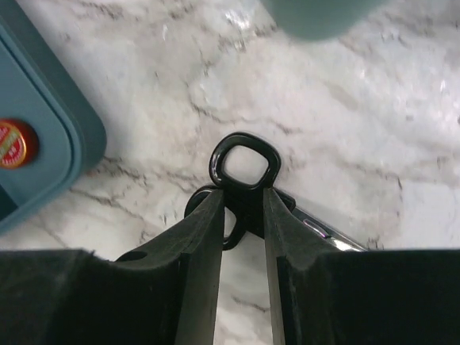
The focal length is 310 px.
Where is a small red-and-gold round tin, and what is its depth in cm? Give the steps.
Pixel: (18, 136)
Edge pixels: (19, 120), (19, 166)
Size in pixels = 166 − 120 = 46 px
Actual size ≈ 2.4 cm
Depth = focal length × actual size / size in pixels = 310 × 2.4 / 46 = 16.2 cm
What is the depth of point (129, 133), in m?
0.158
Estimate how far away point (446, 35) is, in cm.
13.3
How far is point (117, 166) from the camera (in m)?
0.163
